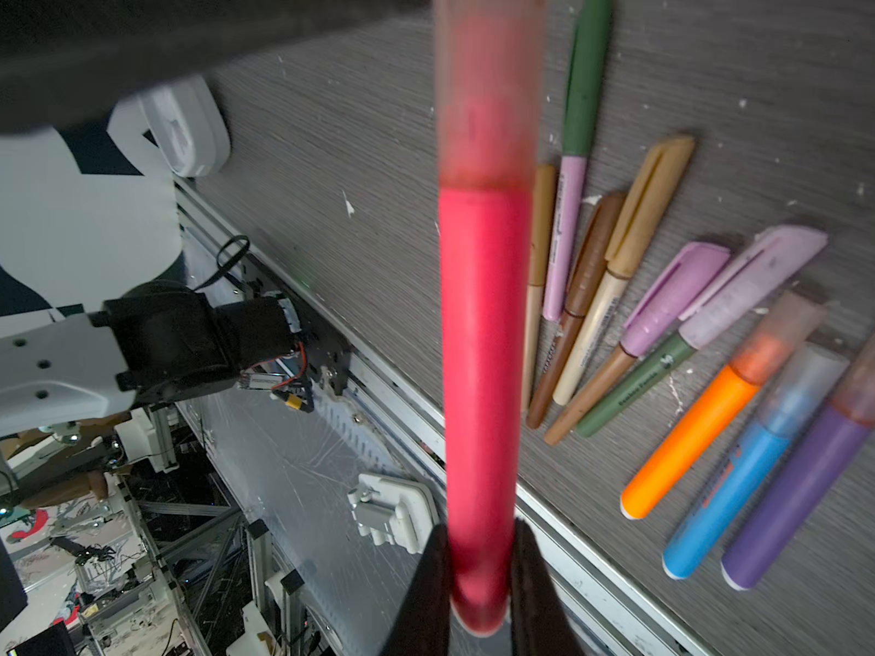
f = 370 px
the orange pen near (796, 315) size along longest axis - 12.9 cm
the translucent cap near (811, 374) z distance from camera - 14.0 cm
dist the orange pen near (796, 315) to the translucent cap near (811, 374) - 2.2 cm
